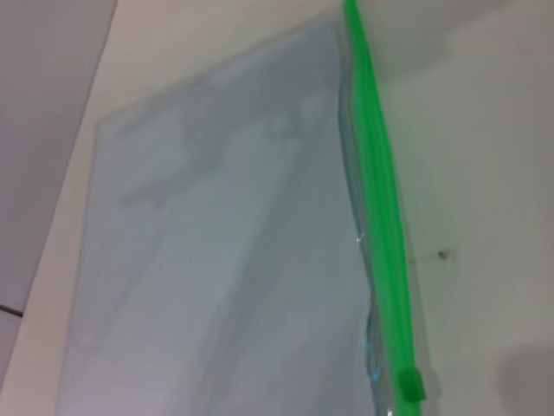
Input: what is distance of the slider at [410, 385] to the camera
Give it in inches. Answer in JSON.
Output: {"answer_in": 9.1}
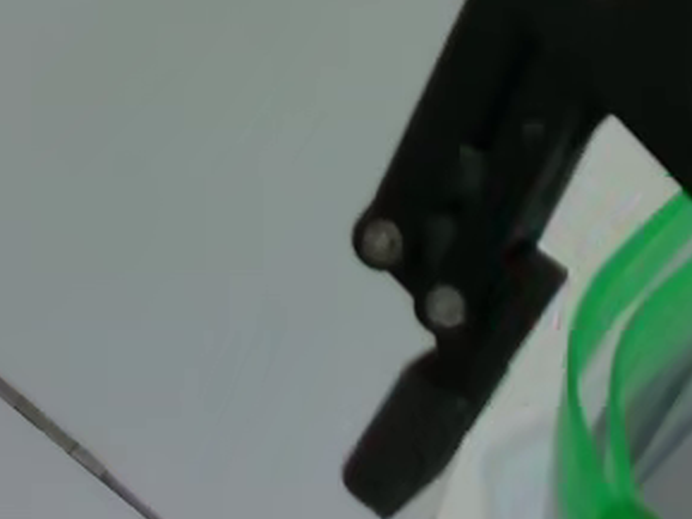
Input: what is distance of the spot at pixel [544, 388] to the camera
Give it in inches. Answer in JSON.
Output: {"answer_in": 19.4}
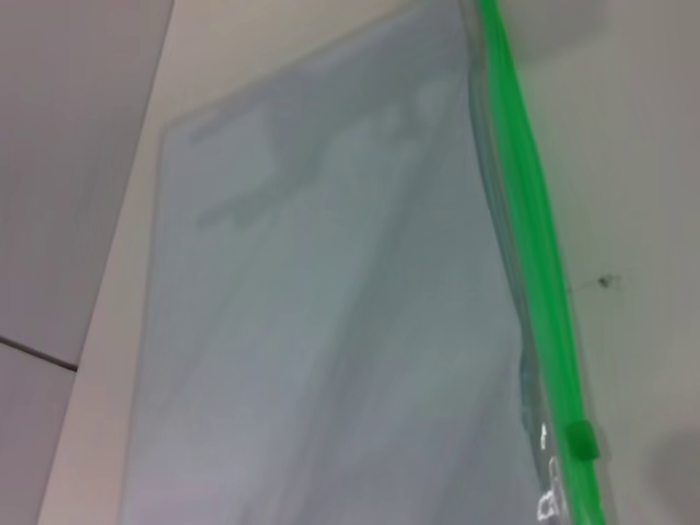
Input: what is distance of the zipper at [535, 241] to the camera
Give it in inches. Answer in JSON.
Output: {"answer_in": 10.8}
